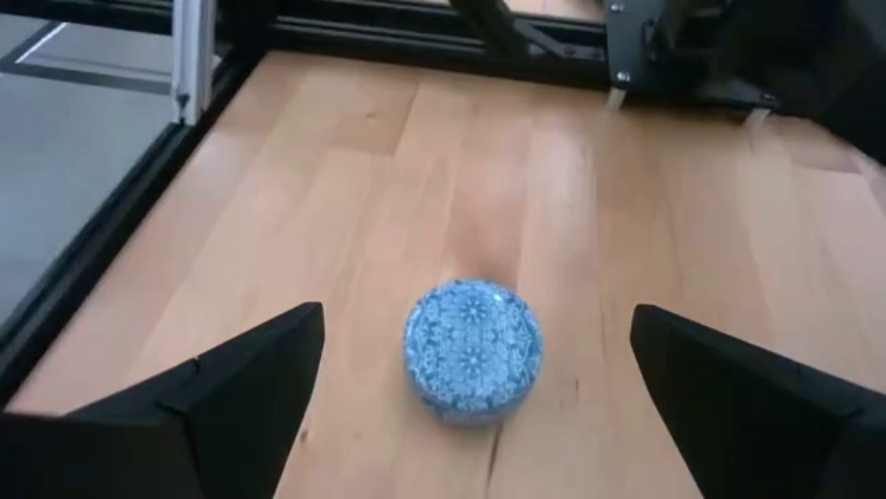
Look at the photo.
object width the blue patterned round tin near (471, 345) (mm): 60
